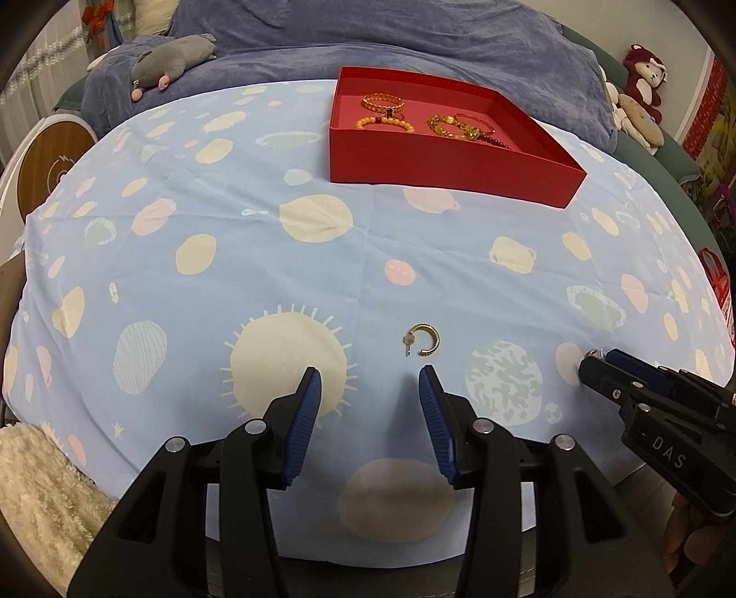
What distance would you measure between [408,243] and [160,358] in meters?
0.171

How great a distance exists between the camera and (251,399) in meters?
0.124

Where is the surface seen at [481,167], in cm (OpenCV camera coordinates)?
(9.3, -10.7, 20.0)

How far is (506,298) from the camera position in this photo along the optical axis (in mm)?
168

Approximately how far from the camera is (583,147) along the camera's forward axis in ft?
1.235

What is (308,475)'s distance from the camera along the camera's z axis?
10.8 centimetres

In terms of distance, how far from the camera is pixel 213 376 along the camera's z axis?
127mm

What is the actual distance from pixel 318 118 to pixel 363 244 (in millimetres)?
214

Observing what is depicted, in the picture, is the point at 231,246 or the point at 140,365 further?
the point at 231,246

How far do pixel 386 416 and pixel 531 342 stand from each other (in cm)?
10.1

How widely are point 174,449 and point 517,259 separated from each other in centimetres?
22.3

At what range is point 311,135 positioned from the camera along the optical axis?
258 millimetres

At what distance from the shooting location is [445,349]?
147mm

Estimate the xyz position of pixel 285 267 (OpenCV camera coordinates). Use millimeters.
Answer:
(-50, -19, 166)

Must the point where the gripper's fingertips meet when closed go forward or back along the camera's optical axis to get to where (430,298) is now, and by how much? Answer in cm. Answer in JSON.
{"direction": "forward", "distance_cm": 3.3}

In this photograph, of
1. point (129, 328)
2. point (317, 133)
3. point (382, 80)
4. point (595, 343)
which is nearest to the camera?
point (129, 328)

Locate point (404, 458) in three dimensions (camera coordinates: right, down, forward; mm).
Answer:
(17, 74, 115)

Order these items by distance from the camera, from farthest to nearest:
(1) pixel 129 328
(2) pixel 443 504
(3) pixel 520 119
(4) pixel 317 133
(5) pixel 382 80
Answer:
(5) pixel 382 80 → (3) pixel 520 119 → (4) pixel 317 133 → (1) pixel 129 328 → (2) pixel 443 504

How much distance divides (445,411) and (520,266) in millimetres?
143

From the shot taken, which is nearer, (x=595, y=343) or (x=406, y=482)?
(x=406, y=482)

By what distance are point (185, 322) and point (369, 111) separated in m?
0.321

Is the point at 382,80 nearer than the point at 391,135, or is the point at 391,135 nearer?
the point at 391,135

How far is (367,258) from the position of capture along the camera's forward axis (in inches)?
6.88

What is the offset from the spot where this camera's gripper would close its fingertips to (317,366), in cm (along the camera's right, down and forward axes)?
(-2.5, -0.1, 0.6)

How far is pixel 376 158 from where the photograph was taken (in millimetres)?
195

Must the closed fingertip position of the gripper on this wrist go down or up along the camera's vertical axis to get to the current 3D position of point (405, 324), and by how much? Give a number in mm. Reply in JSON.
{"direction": "up", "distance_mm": 21}

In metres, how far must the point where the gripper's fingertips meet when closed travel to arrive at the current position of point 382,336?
0.024
